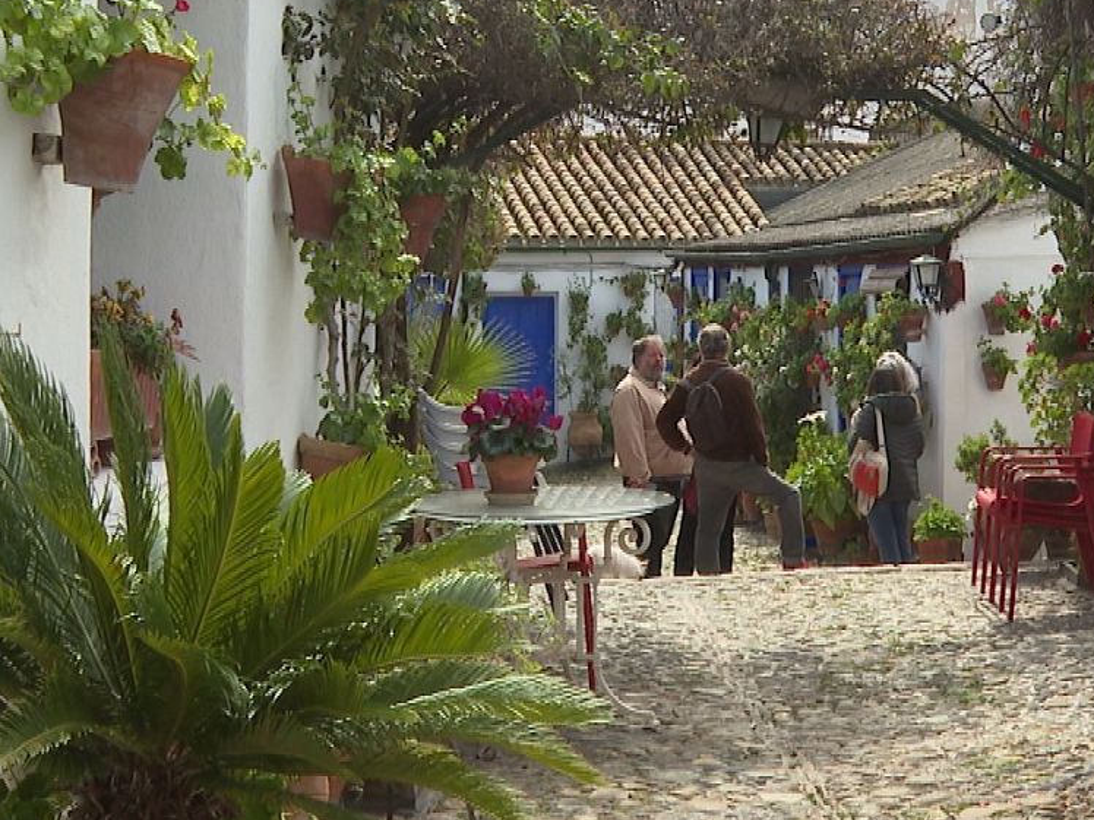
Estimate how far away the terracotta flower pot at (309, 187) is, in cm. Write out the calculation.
Opposite edges: (291, 147), (309, 241)
True size ≈ 36.6 cm
Apparent size = √((309 - 291)² + (241 - 147)²) = 96 px
Focal length ≈ 1930 px
Depth = focal length × true size / apparent size = 1930 × 36.6 / 96 = 735.8 cm
